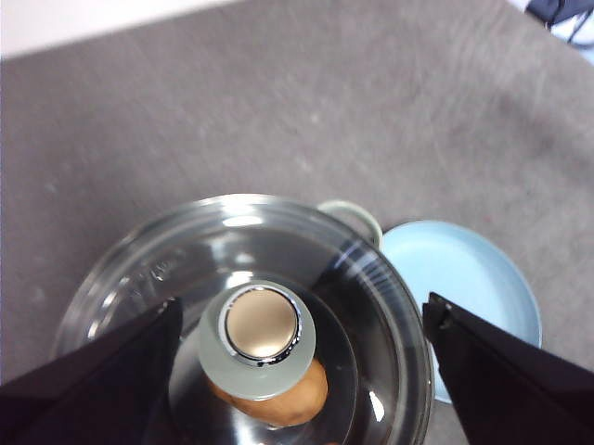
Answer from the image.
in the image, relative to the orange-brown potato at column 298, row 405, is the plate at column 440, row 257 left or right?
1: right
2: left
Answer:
1: right
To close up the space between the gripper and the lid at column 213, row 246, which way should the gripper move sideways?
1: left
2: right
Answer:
1: left
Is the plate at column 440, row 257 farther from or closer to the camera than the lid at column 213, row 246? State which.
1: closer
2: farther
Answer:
2: farther
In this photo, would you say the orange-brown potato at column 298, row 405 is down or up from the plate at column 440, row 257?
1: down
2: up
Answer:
1: down
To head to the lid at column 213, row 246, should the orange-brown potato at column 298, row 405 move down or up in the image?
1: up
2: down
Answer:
1: up
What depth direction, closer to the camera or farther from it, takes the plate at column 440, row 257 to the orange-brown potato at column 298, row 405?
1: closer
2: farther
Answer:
1: closer
